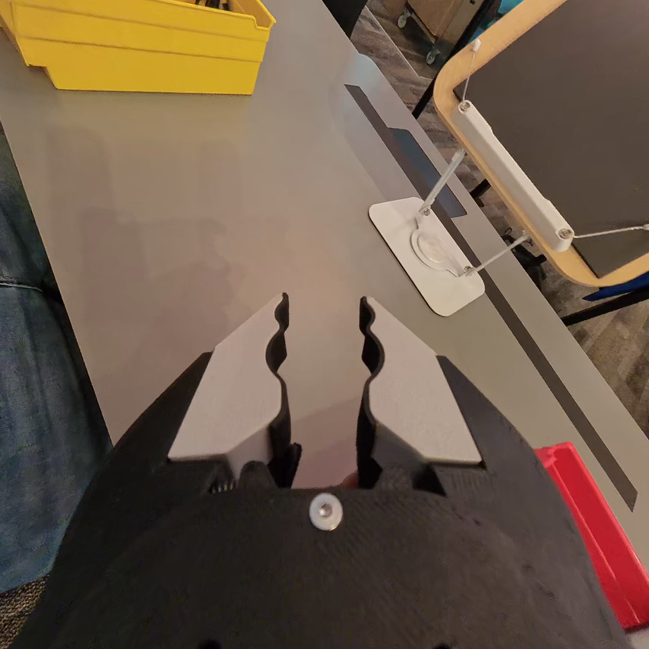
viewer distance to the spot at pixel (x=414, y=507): 5.0 cm
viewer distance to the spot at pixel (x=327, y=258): 38.5 cm
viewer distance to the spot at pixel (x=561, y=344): 54.1 cm
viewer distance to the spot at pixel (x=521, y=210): 32.2 cm
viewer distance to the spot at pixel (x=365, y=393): 7.9 cm
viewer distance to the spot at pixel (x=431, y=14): 276.0 cm
